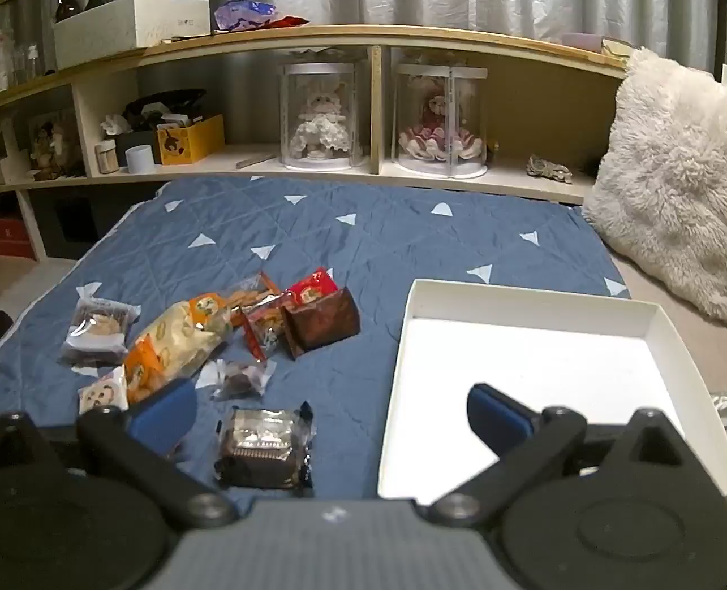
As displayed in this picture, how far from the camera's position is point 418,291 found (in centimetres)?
46.8

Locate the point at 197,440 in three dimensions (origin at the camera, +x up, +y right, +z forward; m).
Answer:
(-0.129, -0.143, 0.333)

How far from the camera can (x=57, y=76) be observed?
68.8 cm

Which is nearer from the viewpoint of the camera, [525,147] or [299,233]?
[299,233]

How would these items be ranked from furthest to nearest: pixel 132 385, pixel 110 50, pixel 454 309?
pixel 110 50, pixel 454 309, pixel 132 385

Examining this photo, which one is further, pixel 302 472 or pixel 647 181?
pixel 647 181

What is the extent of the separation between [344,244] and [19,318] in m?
0.477

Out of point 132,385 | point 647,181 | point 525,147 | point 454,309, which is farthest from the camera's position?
point 525,147

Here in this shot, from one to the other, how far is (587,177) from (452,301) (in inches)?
24.56

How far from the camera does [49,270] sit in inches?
38.12

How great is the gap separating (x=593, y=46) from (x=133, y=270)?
86.9 centimetres

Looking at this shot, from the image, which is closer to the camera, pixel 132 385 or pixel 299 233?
pixel 132 385

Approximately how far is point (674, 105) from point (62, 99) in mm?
1508

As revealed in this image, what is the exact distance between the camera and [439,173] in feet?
2.539

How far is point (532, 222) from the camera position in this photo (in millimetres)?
651

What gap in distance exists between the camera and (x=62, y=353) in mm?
374

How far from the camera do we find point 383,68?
68.0 centimetres

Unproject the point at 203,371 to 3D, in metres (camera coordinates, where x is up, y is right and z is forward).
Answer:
(-0.078, -0.160, 0.398)

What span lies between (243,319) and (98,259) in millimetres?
298

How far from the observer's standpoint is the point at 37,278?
0.935 metres

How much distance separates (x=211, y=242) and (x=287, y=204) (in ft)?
0.498

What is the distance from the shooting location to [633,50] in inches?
22.72

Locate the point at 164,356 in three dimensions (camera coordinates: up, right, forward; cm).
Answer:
(-6.0, -19.1, 37.3)
